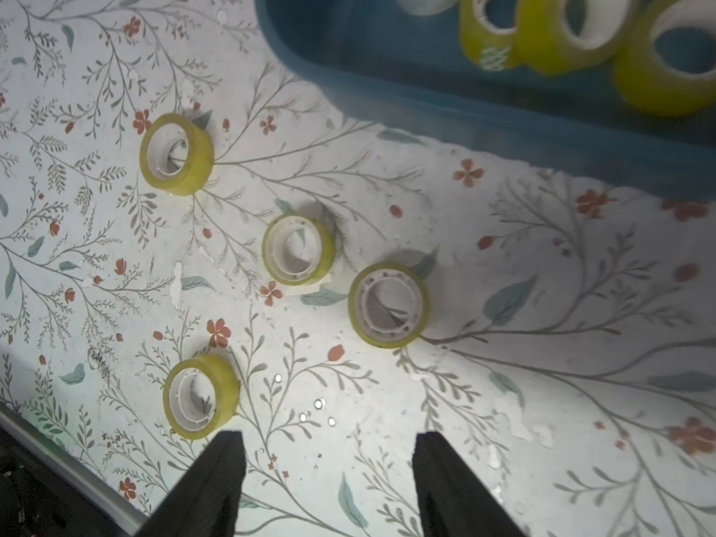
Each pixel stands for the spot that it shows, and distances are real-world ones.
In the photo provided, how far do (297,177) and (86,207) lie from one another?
0.186 meters

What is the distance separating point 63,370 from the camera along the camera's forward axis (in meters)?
0.244

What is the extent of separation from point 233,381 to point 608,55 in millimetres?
251

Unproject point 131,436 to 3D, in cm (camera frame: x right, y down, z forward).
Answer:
(-16.5, 11.4, 22.6)

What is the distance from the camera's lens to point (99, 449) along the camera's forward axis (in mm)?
231

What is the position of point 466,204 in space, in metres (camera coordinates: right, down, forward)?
(0.058, -0.033, 0.186)

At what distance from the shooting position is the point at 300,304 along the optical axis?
20.4 centimetres

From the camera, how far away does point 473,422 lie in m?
0.179

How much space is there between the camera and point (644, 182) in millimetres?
163

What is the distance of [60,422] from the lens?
241mm

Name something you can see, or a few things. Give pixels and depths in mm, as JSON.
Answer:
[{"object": "floral mat", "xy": [574, 332], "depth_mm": 172}]

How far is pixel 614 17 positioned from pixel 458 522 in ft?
0.646

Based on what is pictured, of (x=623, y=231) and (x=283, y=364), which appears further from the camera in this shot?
(x=283, y=364)

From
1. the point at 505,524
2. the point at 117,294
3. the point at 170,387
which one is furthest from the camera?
the point at 117,294

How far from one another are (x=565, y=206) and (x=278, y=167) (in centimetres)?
16.4

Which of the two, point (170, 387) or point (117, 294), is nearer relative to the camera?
point (170, 387)

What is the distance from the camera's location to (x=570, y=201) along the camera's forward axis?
0.574 ft

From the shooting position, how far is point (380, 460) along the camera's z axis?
0.188 metres
